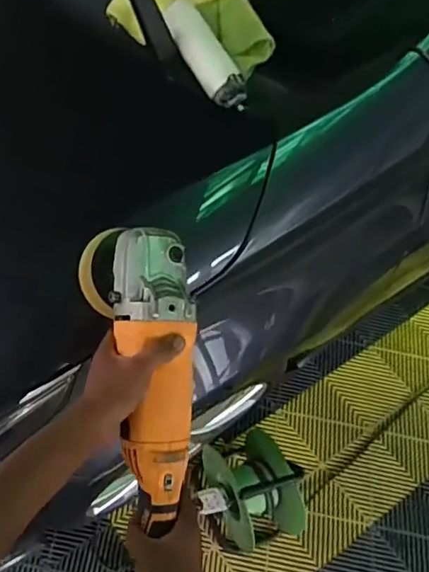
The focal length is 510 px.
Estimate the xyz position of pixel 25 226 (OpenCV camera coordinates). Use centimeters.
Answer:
(-55.6, -17.1, 145.7)

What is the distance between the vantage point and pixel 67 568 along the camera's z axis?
1.161 m

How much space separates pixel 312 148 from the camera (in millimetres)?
887

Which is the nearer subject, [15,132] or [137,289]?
[137,289]

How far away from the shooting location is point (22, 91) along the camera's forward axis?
1.375m

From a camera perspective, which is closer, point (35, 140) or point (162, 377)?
point (162, 377)

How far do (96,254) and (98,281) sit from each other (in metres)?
0.032

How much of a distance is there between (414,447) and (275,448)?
0.577 meters

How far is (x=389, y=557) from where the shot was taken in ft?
4.420

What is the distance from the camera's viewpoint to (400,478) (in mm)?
1480

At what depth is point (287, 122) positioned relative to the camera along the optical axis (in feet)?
2.359

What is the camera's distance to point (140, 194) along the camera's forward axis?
66.3cm

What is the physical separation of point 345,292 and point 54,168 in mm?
891

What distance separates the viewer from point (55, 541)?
1188 mm

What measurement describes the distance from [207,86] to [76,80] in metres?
0.786

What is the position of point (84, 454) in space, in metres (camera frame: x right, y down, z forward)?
(-0.121, 0.158, 0.447)

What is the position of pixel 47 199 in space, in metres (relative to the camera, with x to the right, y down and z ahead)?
(-0.488, -0.246, 1.463)

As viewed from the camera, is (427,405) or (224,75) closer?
(224,75)

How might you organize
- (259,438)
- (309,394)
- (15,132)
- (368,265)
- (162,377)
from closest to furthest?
1. (162,377)
2. (368,265)
3. (259,438)
4. (15,132)
5. (309,394)

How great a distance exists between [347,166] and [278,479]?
67.6cm

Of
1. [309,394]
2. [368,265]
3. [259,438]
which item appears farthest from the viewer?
[309,394]

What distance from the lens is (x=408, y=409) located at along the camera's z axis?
1.628 m

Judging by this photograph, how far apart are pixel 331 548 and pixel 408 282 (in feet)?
2.346
